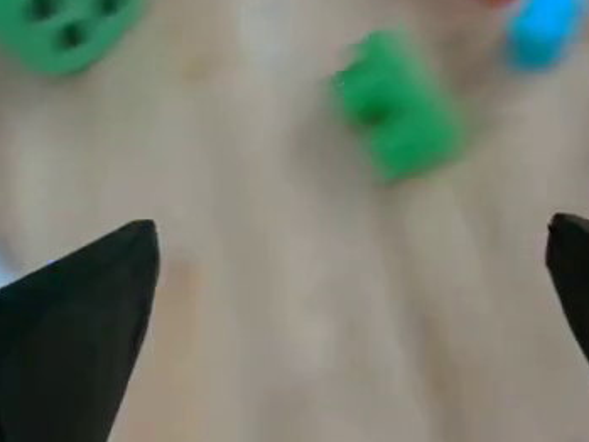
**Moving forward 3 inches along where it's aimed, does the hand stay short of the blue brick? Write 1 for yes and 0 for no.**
1

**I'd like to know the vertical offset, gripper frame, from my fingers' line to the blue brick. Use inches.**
Nudge it 0.9 inches up.

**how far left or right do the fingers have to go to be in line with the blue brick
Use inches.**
3.6 inches right, roughly.

